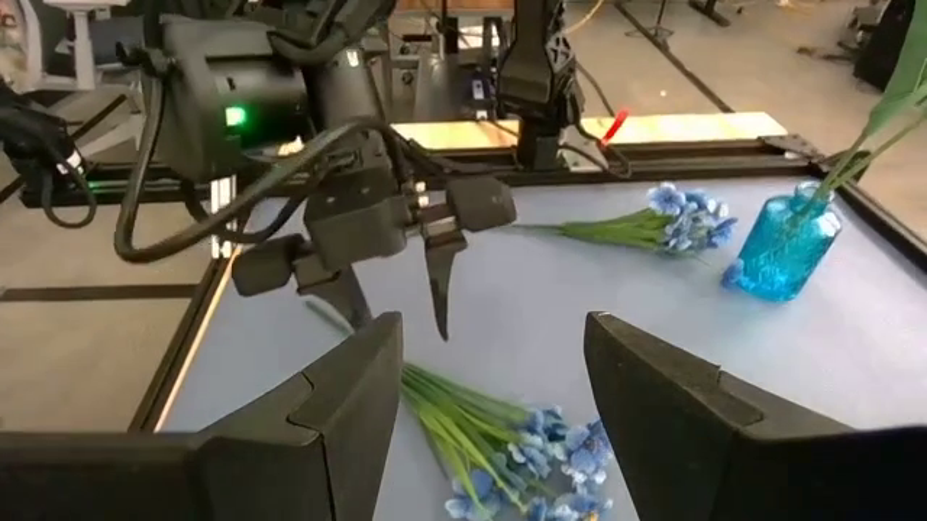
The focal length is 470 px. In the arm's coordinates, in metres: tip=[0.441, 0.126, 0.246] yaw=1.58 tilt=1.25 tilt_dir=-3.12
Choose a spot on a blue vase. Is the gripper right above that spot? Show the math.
Blue vase: pixel (782, 248)
Going straight down, the gripper lands: below the picture
Offset right in the picture ≈ 0.272 m
Offset up in the picture ≈ 0.259 m
Picture right, in the arm's axes = (cos(yaw), sin(yaw)) = (cos(1.58), sin(1.58)) = (-0.009, 1.000)
Picture up, in the arm's axes = (-sin(yaw), cos(yaw)) = (-1.000, -0.009)
Move = offset right × picture right + offset up × picture up = 0.272 × (-0.009, 1.000) + 0.259 × (-1.000, -0.009) = (-0.261, 0.270) m
Goal = tip + move = (0.441, 0.126) + (-0.261, 0.270) = (0.180, 0.396) m
Length of the move = √((-0.261)² + 0.270²) = 0.376 m
Lined up (within 0.02 m)? 0.376 ≥ 0.02, so no
